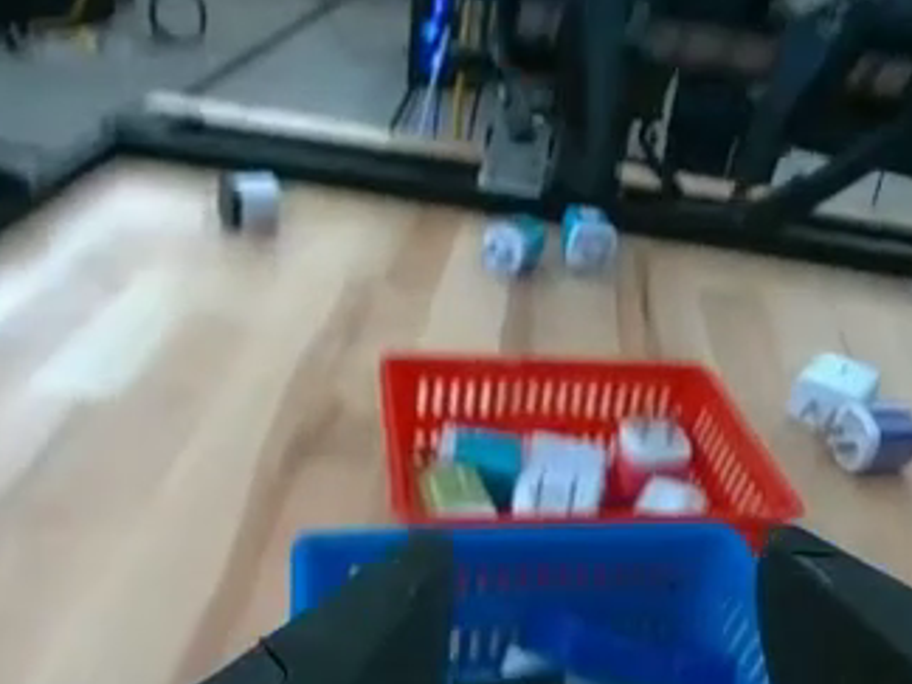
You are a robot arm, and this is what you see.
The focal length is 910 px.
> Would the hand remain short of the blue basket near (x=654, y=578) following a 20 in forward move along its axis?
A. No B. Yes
A
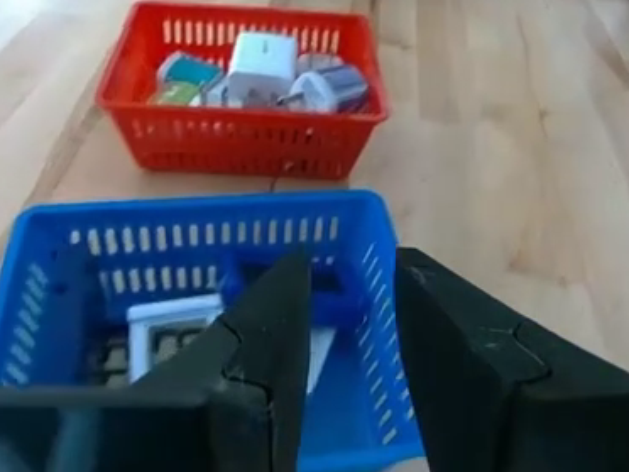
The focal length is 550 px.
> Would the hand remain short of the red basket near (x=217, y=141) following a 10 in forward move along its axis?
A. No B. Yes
A
